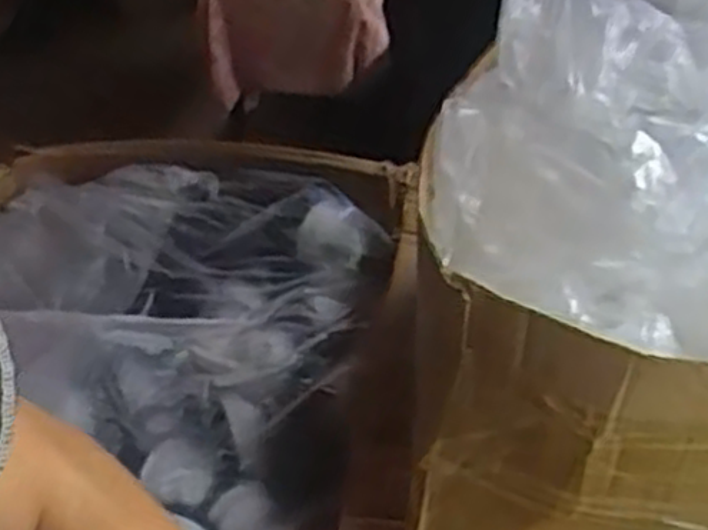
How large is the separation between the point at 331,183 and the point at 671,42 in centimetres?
51.9

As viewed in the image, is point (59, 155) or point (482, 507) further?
point (59, 155)

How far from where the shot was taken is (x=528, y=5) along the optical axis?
0.630m

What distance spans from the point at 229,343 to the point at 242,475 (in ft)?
0.400

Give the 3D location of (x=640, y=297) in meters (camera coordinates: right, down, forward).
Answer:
(0.166, 0.019, 0.582)

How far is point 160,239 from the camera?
101.5 cm

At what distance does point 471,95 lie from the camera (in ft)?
2.062

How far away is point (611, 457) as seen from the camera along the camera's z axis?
1.783ft

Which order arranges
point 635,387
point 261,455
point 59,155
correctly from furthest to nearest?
point 59,155, point 261,455, point 635,387

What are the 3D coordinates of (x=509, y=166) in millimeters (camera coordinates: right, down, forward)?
(87, -55, 560)

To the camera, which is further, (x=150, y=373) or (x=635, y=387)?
(x=150, y=373)

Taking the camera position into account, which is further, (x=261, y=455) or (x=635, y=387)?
(x=261, y=455)

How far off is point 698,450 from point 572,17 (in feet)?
0.770

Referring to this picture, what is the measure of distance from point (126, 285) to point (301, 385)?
24.2cm

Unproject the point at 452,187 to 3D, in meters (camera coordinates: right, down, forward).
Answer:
(0.058, -0.046, 0.596)

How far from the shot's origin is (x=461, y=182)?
0.590m

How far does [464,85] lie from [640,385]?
0.233 m

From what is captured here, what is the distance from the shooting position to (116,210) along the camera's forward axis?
3.419ft

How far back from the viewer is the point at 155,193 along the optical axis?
1055 millimetres

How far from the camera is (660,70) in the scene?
534mm

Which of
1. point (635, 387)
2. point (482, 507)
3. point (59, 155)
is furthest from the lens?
point (59, 155)

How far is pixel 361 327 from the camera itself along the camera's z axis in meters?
0.909

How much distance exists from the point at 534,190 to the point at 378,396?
306 millimetres
